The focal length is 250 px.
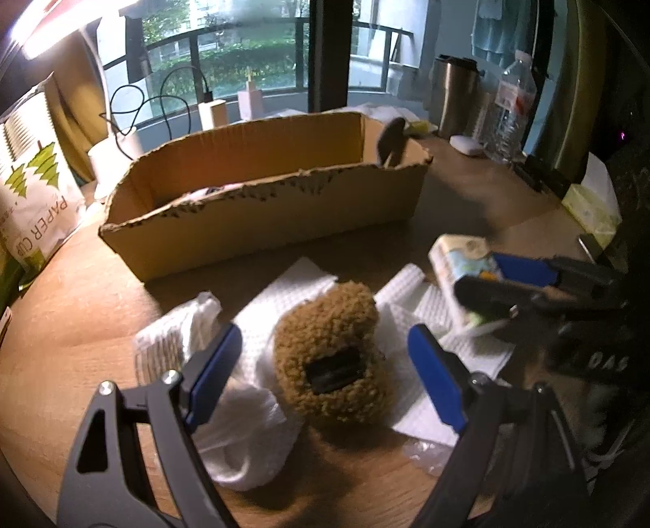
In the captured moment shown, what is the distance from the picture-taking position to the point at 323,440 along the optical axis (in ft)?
0.36

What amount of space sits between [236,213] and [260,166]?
0.13 metres

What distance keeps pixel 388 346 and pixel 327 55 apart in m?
0.51

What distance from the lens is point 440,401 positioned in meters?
0.07

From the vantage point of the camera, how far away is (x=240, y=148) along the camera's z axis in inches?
9.15

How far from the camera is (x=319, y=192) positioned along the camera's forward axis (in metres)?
0.16

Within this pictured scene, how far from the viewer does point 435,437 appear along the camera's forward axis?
0.09 m

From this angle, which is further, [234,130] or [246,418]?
[234,130]

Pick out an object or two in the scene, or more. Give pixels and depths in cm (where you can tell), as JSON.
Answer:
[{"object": "torn-edged cardboard box", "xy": [264, 211], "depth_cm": 15.8}, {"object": "crumpled clear wrapper", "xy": [427, 455]}, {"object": "brown fuzzy pouch", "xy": [333, 358], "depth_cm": 10.2}]

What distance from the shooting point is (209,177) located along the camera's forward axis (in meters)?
0.24

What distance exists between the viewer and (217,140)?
0.712 ft

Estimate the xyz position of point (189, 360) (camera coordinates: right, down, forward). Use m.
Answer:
(-0.050, 0.037, 0.079)

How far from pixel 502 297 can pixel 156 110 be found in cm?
55.4

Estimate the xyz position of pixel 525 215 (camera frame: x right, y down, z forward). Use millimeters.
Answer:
(272, -62, 247)

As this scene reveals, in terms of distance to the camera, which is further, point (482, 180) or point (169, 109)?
point (169, 109)

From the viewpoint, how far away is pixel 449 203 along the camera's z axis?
0.25m

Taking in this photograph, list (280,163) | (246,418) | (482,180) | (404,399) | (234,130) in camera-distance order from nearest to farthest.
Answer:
1. (246,418)
2. (404,399)
3. (234,130)
4. (280,163)
5. (482,180)

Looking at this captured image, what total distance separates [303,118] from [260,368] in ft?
0.78
